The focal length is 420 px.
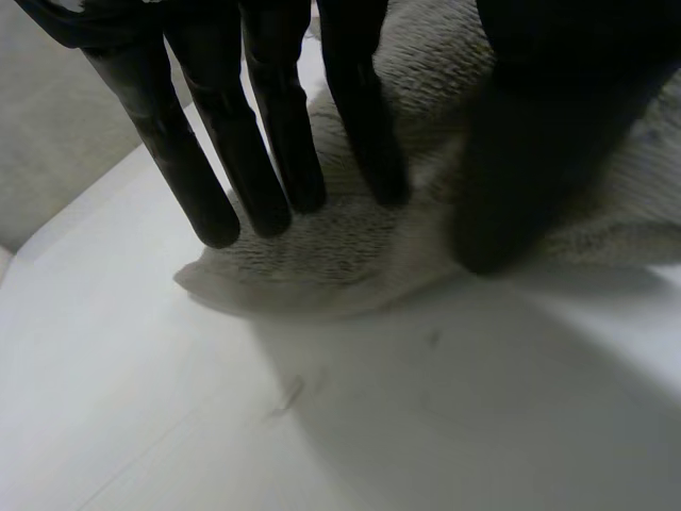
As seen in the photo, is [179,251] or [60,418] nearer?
[60,418]

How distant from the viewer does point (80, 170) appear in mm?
584

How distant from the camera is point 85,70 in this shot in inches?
21.23

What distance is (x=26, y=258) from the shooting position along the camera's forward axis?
486 mm

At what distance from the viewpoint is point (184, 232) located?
0.280 metres

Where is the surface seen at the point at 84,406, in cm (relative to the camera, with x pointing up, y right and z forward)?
(-7.2, -12.6, 20.3)

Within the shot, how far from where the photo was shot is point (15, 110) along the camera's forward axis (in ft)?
1.724

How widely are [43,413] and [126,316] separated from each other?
0.204 ft

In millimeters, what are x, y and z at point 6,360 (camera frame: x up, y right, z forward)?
(-71, -233, 288)

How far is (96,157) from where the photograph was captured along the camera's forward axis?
58.5 cm

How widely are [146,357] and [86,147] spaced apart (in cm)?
49.6

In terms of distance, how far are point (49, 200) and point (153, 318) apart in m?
0.486

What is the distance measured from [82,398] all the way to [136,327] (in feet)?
0.139

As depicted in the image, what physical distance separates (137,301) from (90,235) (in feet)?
0.663

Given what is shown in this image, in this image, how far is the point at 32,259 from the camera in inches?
18.20

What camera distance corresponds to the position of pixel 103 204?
0.460 metres

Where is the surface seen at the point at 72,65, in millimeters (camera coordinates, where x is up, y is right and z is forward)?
(249, -345, 531)

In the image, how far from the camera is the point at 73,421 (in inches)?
7.82

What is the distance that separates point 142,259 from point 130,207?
13.2cm
